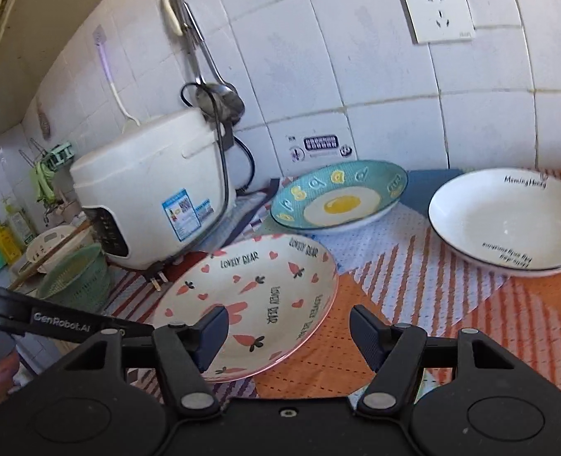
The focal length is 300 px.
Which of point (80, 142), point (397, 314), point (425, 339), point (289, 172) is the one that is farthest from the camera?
point (80, 142)

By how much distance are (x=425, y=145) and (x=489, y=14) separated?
23.5cm

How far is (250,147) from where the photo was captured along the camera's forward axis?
1.906ft

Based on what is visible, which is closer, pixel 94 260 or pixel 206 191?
pixel 94 260

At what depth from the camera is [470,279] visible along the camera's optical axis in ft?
0.785

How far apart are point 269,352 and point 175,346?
18.2 cm

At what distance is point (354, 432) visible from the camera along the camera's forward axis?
47 mm

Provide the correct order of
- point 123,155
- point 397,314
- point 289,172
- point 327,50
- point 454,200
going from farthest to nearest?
point 289,172 → point 327,50 → point 123,155 → point 454,200 → point 397,314

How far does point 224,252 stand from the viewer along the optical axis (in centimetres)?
37.2

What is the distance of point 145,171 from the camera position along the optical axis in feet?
1.261

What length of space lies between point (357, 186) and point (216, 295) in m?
0.268

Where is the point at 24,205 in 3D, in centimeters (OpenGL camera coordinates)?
(-129.3, 12.9, -114.4)

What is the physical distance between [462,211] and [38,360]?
1.873 meters

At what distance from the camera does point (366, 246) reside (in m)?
0.338

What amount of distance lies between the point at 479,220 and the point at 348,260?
160 millimetres

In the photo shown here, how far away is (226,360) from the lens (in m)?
0.252

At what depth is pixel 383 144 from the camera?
1.499 ft

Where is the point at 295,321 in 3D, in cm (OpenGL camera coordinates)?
(1.3, -8.4, -26.7)

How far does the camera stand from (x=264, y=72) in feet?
1.561

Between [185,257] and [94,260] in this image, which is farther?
[185,257]

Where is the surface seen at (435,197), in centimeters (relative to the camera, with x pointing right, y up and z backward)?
(17.7, 3.7, -31.8)

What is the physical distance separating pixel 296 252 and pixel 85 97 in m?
0.819

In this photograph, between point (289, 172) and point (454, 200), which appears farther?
point (289, 172)
